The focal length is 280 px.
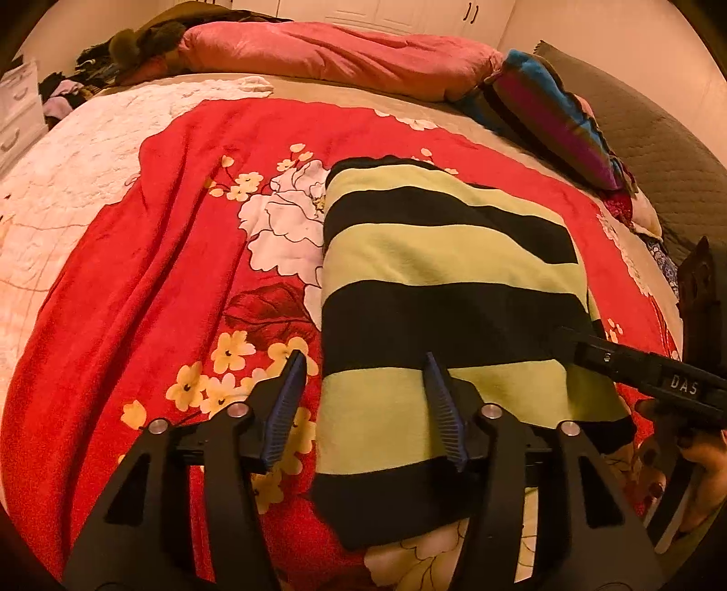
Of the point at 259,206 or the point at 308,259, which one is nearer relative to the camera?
the point at 308,259

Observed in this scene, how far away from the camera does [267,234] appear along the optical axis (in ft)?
0.670

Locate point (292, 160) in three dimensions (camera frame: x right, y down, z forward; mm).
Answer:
(-75, -137, 269)

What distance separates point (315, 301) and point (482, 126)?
0.743m

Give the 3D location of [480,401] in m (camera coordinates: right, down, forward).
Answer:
(0.040, 0.038, 0.084)

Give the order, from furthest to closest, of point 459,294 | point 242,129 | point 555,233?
point 242,129, point 555,233, point 459,294

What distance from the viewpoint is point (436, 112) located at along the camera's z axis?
0.580 meters

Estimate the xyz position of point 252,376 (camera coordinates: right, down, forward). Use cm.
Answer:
(-6.0, 4.7, 13.8)

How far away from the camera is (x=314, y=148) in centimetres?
28.8

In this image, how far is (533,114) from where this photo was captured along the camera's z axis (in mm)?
509

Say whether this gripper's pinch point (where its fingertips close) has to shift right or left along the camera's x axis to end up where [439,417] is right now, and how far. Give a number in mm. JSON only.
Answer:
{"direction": "right", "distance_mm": 27}

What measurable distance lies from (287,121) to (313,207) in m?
0.183

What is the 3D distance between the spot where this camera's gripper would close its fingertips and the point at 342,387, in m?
0.028

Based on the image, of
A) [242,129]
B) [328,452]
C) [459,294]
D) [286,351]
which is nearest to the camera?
[328,452]

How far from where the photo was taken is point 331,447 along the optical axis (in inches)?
3.67

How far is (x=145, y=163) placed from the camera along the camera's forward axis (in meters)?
0.198

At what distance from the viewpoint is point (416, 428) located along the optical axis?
3.95 inches

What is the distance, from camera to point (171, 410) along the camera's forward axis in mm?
111

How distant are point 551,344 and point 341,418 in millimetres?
114

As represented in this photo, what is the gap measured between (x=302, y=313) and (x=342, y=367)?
7.2 cm

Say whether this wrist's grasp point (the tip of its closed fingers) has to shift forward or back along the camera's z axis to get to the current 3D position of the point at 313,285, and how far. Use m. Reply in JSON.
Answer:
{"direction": "forward", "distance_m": 0.055}

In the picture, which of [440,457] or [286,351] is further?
[286,351]

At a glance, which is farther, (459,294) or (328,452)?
(459,294)

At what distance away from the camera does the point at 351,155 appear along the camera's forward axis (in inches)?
11.51

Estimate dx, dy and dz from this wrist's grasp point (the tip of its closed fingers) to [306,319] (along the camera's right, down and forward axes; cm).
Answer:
(-3.5, -1.6, 4.0)

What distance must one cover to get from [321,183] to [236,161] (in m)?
0.099

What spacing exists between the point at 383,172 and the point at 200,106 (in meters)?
0.351
